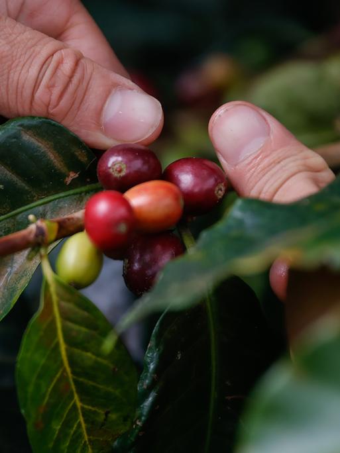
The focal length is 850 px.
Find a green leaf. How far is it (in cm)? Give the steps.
Location: (200, 374)
Edge pixels: (152, 452), (250, 291)
Size in pixels = sqrt((250 - 152)^2 + (452 - 291)^2) = 188 px
Real size: about 5.0 cm
Distance from the camera = focal length * real size / size in pixels = 850 * 5.0 / 188 = 22.6 cm
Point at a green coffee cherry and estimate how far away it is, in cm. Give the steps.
Location: (79, 261)
Edge pixels: (78, 289), (80, 232)
Size in pixels = sqrt((80 - 78)^2 + (289 - 232)^2) = 57 px
Real size: about 1.4 cm
Distance from the camera = focal length * real size / size in pixels = 850 * 1.4 / 57 = 20.9 cm
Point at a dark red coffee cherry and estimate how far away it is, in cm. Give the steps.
Location: (127, 167)
Edge pixels: (97, 172), (159, 161)
Size in pixels = sqrt((159 - 97)^2 + (172 - 161)^2) = 63 px
Real size: about 1.7 cm
Distance from the camera = focal length * real size / size in pixels = 850 * 1.7 / 63 = 22.9 cm
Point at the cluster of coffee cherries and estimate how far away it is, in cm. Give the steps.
Location: (138, 215)
Edge pixels: (65, 280), (201, 158)
Size in pixels = sqrt((201 - 65)^2 + (280 - 158)^2) = 183 px
Real size: about 4.7 cm
Distance from the camera = focal length * real size / size in pixels = 850 * 4.7 / 183 = 21.8 cm
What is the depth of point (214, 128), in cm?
26.4
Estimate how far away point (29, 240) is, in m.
0.202
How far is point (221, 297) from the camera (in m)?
0.229
